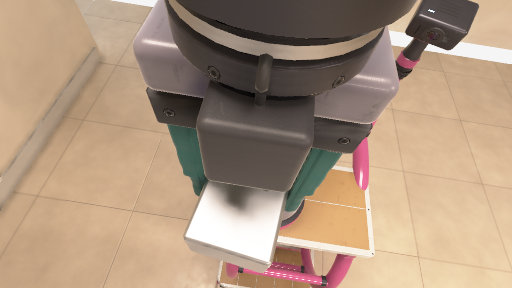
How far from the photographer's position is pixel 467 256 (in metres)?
1.705

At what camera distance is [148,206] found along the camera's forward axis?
170.4cm

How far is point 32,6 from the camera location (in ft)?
5.361

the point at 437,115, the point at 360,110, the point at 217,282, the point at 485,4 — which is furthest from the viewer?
the point at 485,4

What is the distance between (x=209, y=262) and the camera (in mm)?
1562

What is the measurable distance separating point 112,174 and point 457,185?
2.443 metres

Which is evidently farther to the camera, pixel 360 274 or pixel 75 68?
pixel 75 68

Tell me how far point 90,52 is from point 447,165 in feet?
9.759

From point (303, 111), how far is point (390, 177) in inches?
84.13

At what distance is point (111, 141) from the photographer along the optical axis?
192.8 cm

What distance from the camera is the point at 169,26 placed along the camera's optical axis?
78mm

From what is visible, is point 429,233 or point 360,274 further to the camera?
point 429,233

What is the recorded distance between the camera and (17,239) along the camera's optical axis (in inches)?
60.69

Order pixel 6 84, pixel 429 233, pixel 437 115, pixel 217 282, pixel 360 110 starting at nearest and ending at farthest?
pixel 360 110
pixel 217 282
pixel 6 84
pixel 429 233
pixel 437 115

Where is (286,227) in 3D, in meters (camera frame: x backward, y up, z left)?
(-0.692, -0.215, -0.078)

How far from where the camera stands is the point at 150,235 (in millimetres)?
1613

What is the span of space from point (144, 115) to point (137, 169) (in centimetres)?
46.3

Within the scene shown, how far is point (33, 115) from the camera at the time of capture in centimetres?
176.7

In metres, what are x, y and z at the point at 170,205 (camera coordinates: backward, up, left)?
(-1.719, -0.393, 0.546)

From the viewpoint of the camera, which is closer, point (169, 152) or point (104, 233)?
point (104, 233)

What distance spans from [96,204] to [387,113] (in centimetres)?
229.3

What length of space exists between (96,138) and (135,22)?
136.3cm

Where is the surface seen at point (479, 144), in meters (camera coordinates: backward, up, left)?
(-2.195, -0.004, -1.823)
